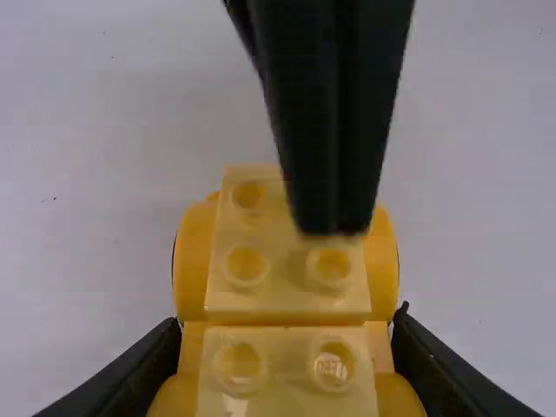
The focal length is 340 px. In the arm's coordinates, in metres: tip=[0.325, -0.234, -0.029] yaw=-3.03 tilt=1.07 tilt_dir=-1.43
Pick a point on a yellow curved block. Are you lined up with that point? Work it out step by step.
Yellow curved block: pixel (398, 400)
Spot straight below the gripper: (287, 334)
Gap right in the picture ≈ 0.022 m
Gap up in the picture ≈ -0.019 m
Picture right, in the arm's axes = (cos(yaw), sin(yaw)) = (cos(-3.03), sin(-3.03)) = (-0.994, -0.111)
Picture up, in the arm's axes = (-sin(yaw), cos(yaw)) = (0.111, -0.994)
Move = gap right × picture right + gap up × picture up = 0.022 × (-0.994, -0.111) + (-0.019) × (0.111, -0.994) = (-0.024, 0.016) m
Goal = tip + move = (0.325, -0.234) + (-0.024, 0.016) = (0.301, -0.218) m
Length of the move = √((-0.024)² + 0.016²) = 0.029 m
Lined up (within 0.02 m)? 0.029 ≥ 0.02, so no
